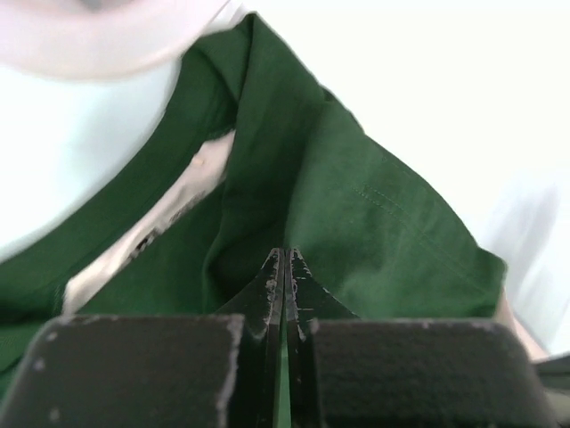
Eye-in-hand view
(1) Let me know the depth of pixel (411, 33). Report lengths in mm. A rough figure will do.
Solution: Its depth is about 216mm.
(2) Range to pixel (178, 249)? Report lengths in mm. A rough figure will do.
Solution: Somewhere near 182mm.
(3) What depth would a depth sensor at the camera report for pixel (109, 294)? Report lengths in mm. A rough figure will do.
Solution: Maybe 170mm.
